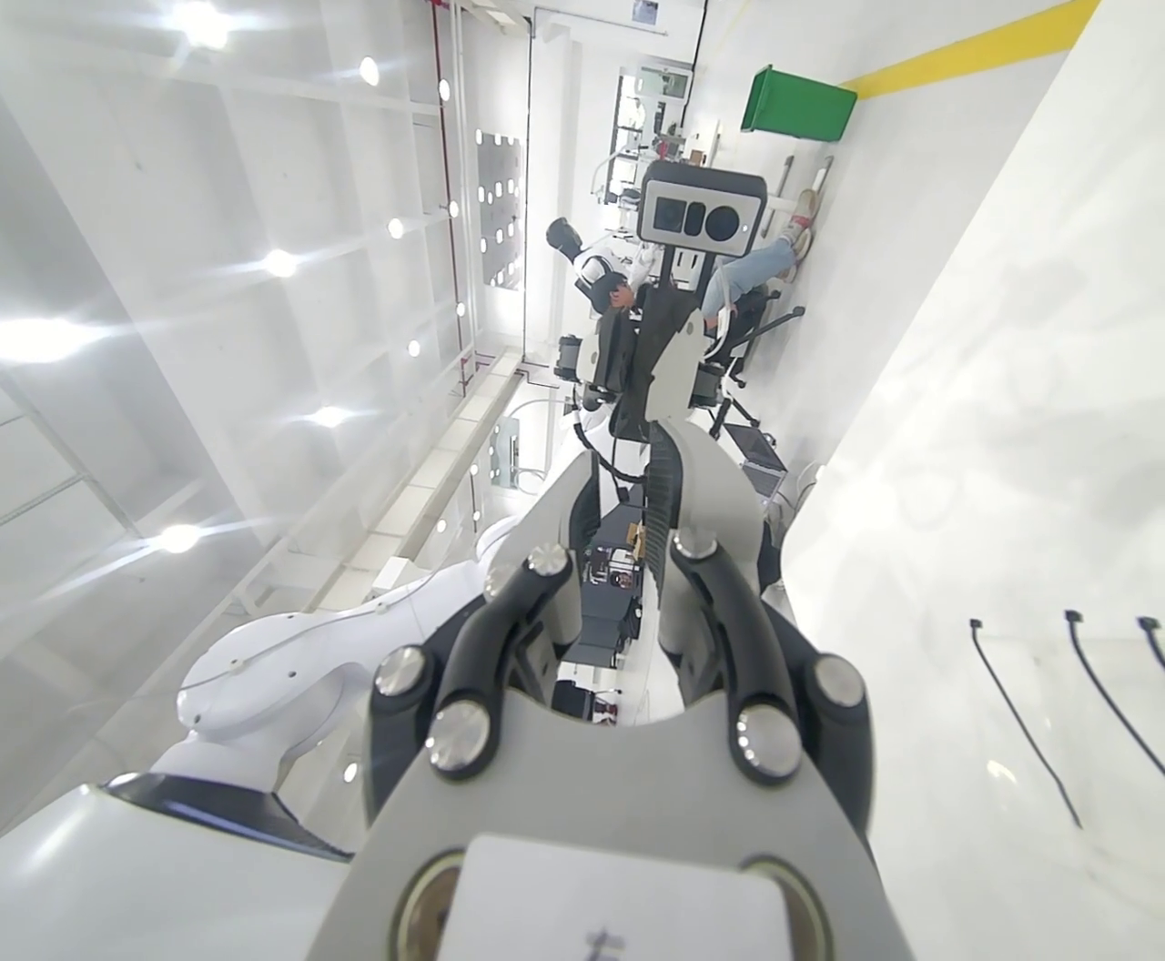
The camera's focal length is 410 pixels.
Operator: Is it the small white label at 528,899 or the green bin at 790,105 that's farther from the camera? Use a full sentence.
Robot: For the small white label at 528,899 versus the green bin at 790,105, the deeper object is the green bin.
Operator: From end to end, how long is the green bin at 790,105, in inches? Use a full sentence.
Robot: The longest side of the green bin at 790,105 is approximately 19.1 inches.
